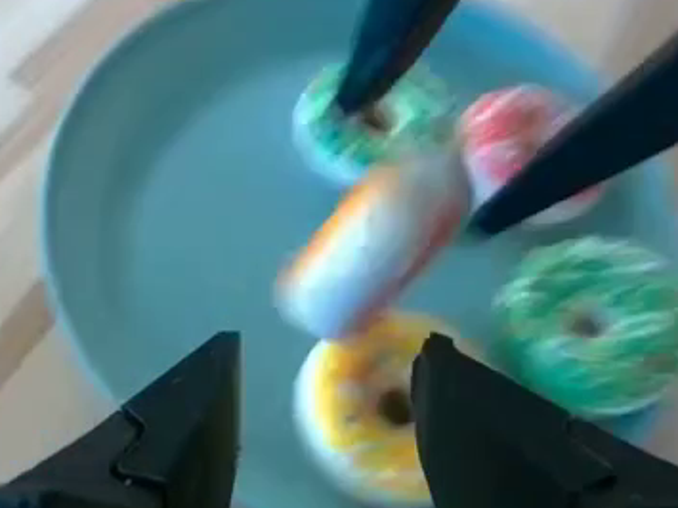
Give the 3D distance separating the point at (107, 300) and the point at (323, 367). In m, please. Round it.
0.06 m
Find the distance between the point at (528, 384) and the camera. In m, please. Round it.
0.17 m
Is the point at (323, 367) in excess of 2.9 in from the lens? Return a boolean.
true
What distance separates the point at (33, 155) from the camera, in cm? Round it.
19 cm
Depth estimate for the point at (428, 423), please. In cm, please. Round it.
10 cm
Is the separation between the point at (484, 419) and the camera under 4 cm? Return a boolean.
false
